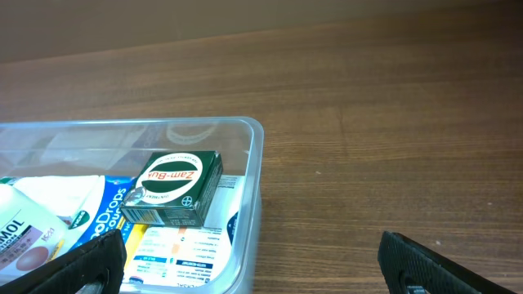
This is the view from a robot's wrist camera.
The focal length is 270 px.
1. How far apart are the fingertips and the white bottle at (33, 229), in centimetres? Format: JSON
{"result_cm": 21.3}
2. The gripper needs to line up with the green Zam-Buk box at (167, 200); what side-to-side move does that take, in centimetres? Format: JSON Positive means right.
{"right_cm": -6.8}
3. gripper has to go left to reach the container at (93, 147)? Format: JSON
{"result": true}
